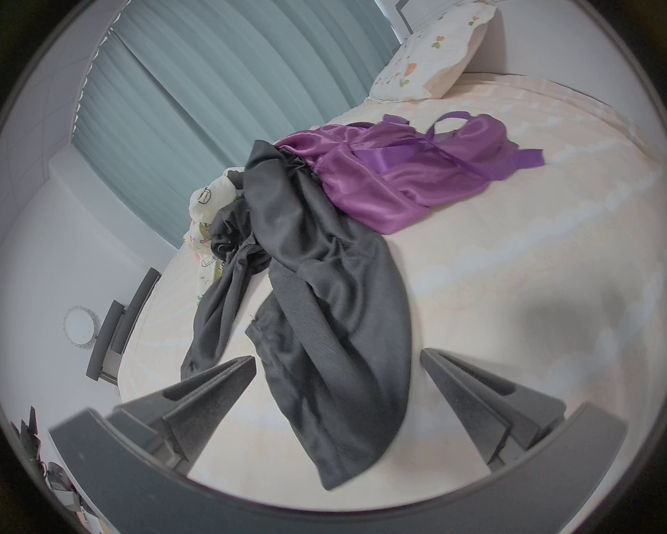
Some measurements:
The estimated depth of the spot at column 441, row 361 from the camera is 6.5 cm.
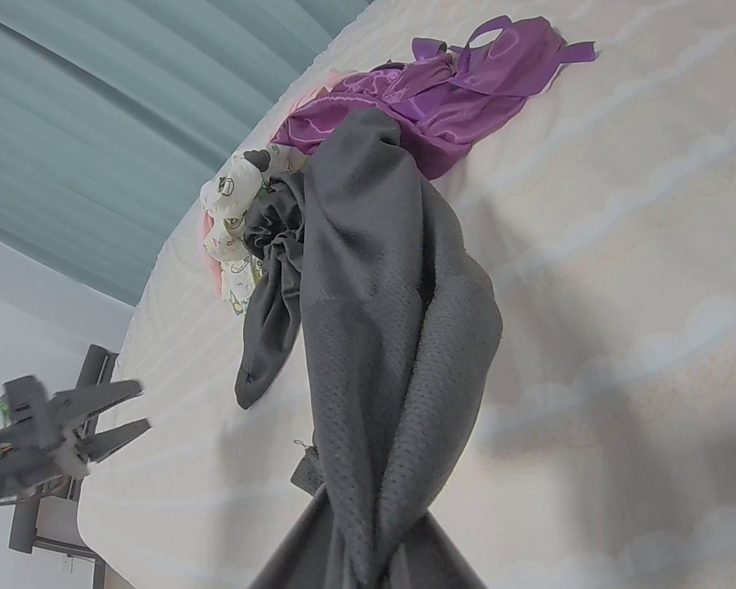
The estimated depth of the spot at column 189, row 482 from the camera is 35.2 cm.
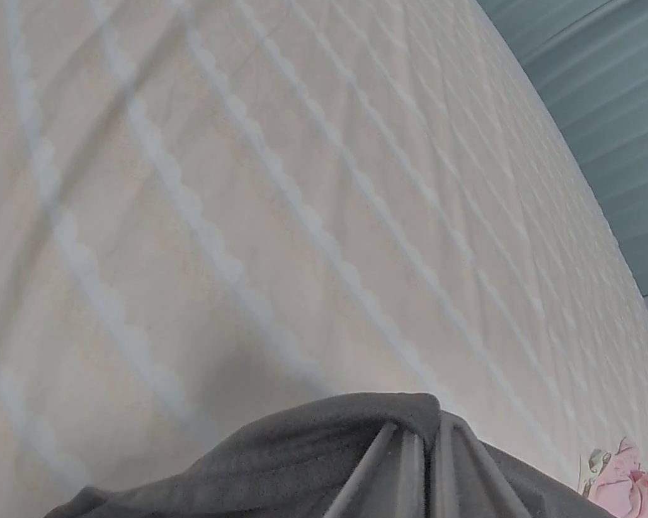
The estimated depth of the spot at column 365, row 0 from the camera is 42.5 cm.
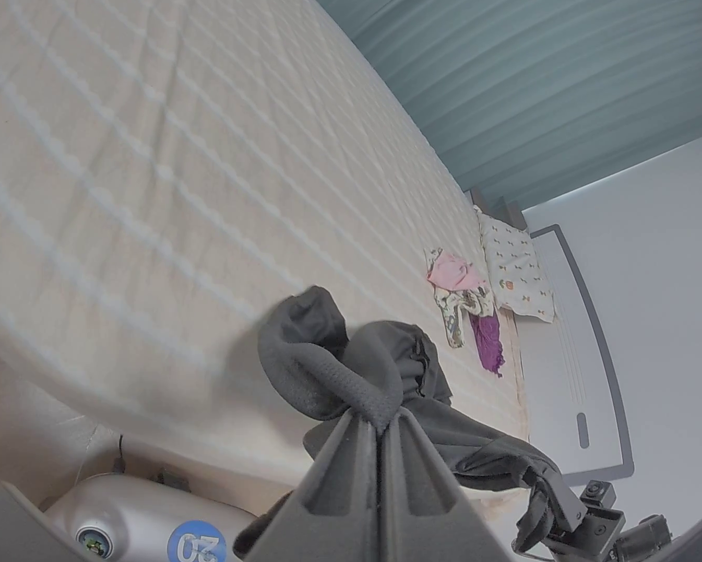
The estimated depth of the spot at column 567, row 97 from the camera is 109.5 cm.
